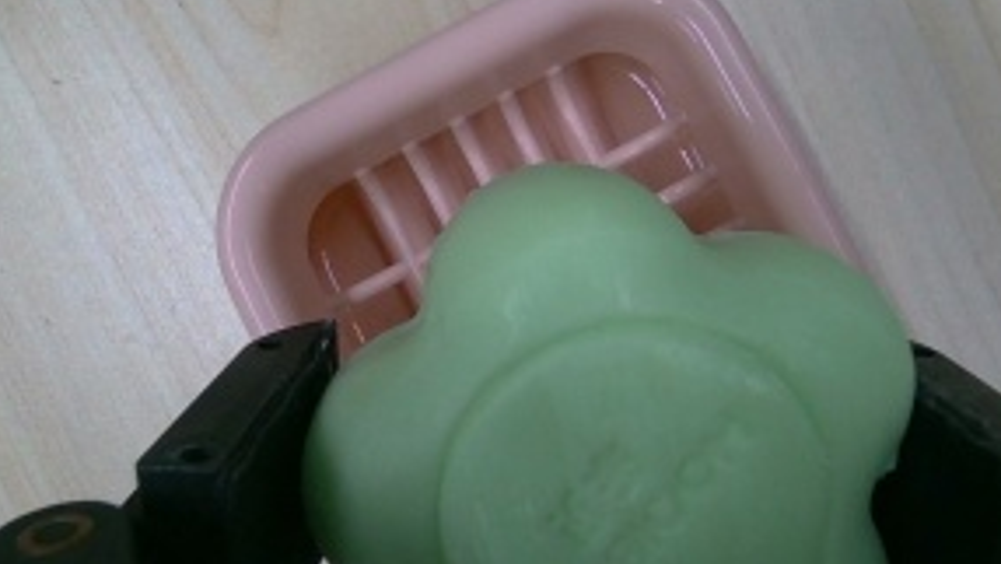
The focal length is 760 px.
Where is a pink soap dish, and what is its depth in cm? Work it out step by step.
Location: (596, 75)
Edges: (224, 197), (776, 101)
Apparent size = √((776 - 224)² + (197 - 101)²) = 560 px
Real size ≈ 8.3 cm
Distance from the camera = focal length × real size / apparent size = 760 × 8.3 / 560 = 11.3 cm
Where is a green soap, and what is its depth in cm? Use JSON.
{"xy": [603, 446], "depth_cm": 6.9}
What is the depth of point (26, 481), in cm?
15.0
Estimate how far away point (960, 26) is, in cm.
13.9
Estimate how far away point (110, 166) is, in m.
0.149
